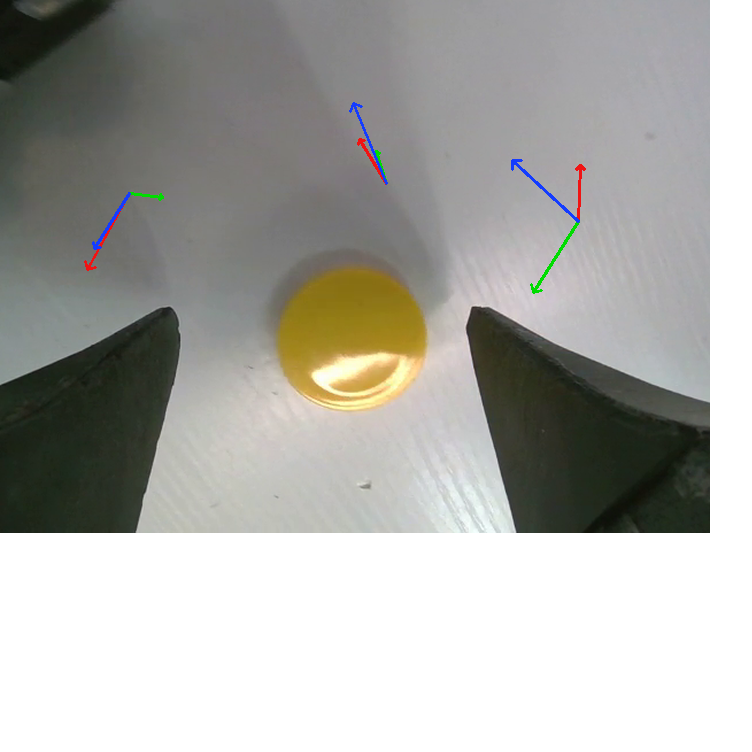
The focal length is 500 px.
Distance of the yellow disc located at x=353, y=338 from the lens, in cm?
16.4
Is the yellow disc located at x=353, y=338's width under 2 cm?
No
